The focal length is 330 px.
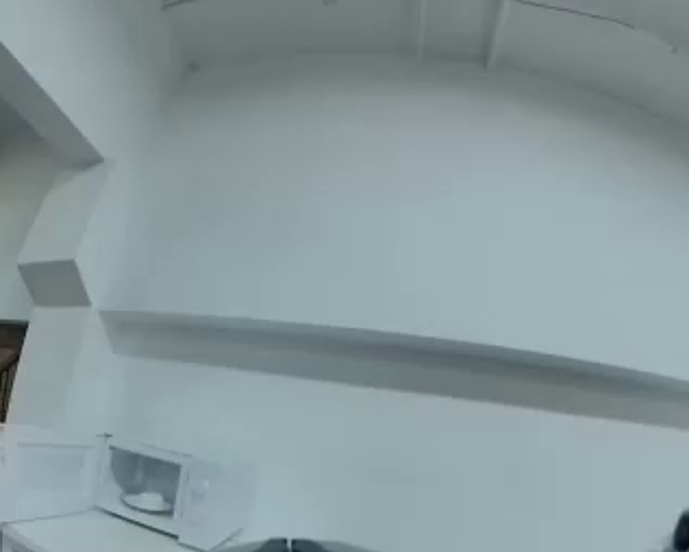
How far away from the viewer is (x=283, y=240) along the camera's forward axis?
1.220m

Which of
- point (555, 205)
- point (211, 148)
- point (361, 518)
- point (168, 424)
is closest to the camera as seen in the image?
point (361, 518)

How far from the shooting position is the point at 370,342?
113.6 cm

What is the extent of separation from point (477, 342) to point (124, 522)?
48.69 inches

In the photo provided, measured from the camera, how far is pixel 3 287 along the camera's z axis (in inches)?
52.19

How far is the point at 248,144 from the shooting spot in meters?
1.497

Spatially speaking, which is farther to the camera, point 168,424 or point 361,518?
point 168,424

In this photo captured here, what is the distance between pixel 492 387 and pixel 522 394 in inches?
4.64

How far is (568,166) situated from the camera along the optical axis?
138.9cm

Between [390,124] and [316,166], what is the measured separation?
0.403 m

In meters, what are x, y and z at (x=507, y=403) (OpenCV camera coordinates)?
(0.587, 0.412, 1.053)

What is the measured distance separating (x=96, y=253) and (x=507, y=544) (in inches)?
74.72

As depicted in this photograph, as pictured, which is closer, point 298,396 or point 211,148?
point 298,396

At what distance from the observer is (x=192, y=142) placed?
61.18 inches

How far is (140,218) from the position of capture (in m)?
1.343

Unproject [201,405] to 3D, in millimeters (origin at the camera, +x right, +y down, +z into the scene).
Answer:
(-537, 466, 1079)

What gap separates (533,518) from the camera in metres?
0.851

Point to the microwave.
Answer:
(153, 485)
